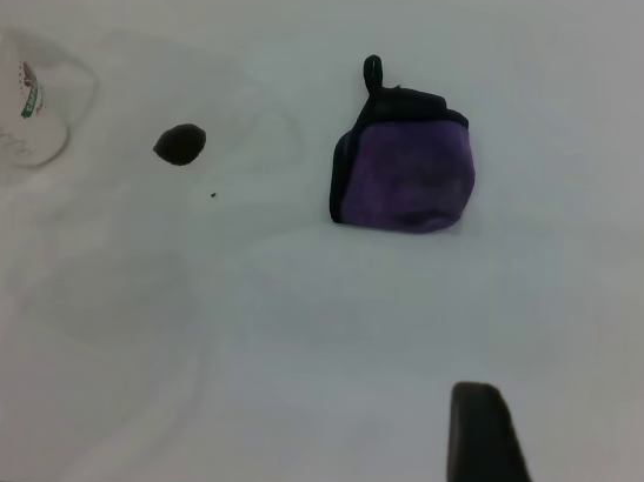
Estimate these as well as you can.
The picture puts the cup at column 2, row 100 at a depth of 561 millimetres.
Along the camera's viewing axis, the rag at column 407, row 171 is 561 millimetres out.
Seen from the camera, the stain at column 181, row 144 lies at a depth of 620 millimetres.
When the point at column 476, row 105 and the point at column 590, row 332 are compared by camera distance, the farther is the point at column 476, row 105.
